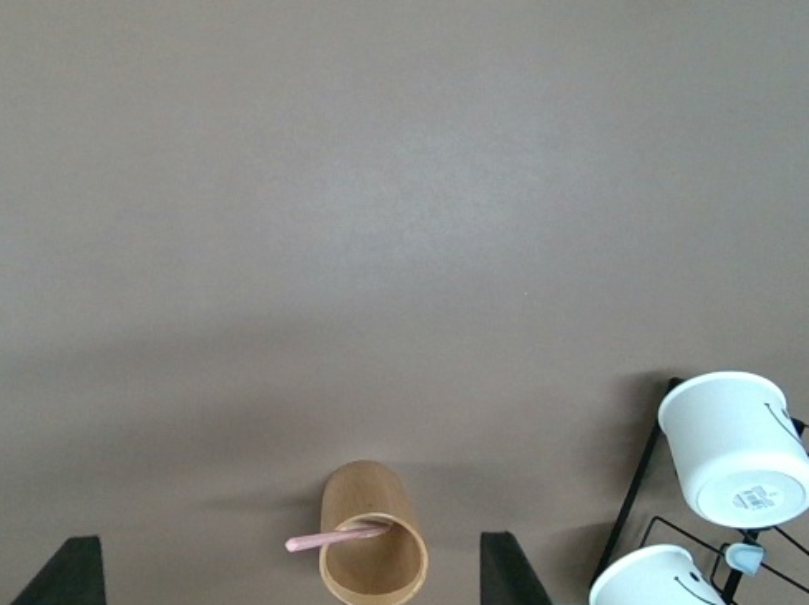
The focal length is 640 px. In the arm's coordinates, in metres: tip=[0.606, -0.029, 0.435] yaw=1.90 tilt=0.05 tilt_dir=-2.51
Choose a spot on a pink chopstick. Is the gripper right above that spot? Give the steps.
Pink chopstick: at (308, 541)
Spot straight below the gripper: (327, 340)
Offset right in the picture ≈ -0.014 m
Offset up in the picture ≈ -0.139 m
Picture right, in the arm's axes = (cos(yaw), sin(yaw)) = (cos(1.90), sin(1.90)) = (-0.323, 0.946)
Picture up, in the arm's axes = (-sin(yaw), cos(yaw)) = (-0.946, -0.323)
Move = offset right × picture right + offset up × picture up = -0.014 × (-0.323, 0.946) + (-0.139) × (-0.946, -0.323) = (0.136, 0.032) m
Target = tip + move = (0.606, -0.029) + (0.136, 0.032) = (0.742, 0.003) m
Distance to move = √(0.136² + 0.032²) = 0.140 m
Lined up (within 0.02 m)? 0.140 ≥ 0.02, so no
